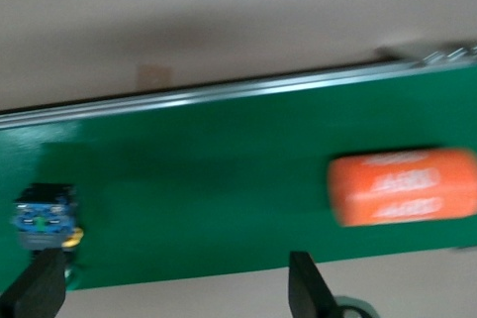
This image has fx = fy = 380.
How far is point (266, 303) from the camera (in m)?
0.41
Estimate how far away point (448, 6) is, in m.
0.30
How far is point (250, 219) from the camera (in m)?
0.29
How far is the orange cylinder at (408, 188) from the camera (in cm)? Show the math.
Actual span ≈ 4.6 cm
Endpoints: (406, 151), (411, 220)
Span in pixels = sqrt((411 - 406)^2 + (220 - 151)^2) = 69 px
Depth = focal length * actual span / span in pixels = 380 * 4.6 / 69 = 25.3 cm
